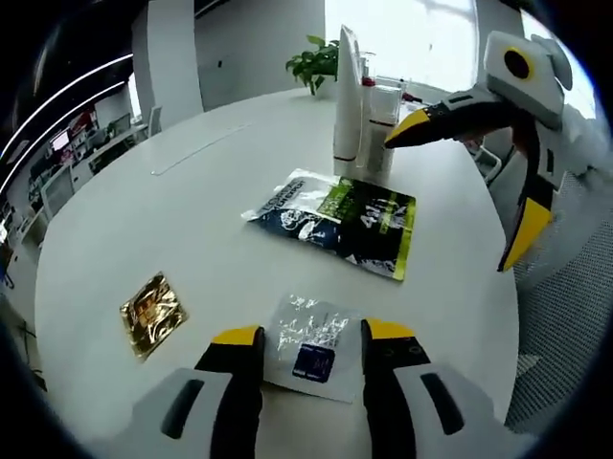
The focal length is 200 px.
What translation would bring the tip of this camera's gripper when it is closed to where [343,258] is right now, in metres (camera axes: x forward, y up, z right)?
(0.040, 0.026, 0.030)

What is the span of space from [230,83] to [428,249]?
3451mm

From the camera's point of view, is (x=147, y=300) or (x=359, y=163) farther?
(x=359, y=163)

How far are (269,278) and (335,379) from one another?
0.090 meters

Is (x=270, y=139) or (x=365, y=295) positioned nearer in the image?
(x=365, y=295)

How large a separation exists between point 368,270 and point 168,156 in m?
0.509

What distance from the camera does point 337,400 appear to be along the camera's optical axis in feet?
0.290

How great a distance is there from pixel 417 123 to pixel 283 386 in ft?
0.713

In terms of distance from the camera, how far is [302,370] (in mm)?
103

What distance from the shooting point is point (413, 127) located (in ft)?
0.459

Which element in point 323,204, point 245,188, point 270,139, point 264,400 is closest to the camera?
point 264,400

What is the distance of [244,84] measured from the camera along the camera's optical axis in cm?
233.4

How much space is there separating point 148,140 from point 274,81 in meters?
2.293

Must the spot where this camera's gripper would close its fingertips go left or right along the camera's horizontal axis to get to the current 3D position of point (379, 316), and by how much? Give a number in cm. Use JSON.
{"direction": "right", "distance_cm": 5.1}

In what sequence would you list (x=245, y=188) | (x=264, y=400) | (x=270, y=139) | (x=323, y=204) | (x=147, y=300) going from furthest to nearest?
(x=270, y=139) > (x=245, y=188) > (x=323, y=204) > (x=147, y=300) > (x=264, y=400)

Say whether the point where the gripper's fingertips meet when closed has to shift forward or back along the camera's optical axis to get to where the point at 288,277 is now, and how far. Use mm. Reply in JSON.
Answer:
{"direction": "forward", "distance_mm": 30}

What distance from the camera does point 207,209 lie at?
0.720ft

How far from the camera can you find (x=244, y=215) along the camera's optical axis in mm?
199

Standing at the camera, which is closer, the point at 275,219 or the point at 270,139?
the point at 275,219

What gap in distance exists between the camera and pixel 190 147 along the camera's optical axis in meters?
0.404

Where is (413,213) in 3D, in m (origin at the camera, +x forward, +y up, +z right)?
(0.202, 0.017, 0.113)

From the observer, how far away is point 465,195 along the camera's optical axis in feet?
0.767

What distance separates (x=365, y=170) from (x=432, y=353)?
20.4 cm

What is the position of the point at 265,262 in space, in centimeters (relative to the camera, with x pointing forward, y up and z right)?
(16.5, -2.7, -3.7)

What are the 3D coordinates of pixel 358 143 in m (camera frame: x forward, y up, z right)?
(0.213, 0.098, 0.055)

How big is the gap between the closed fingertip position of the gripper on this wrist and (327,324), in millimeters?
20

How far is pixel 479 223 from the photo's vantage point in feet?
0.629
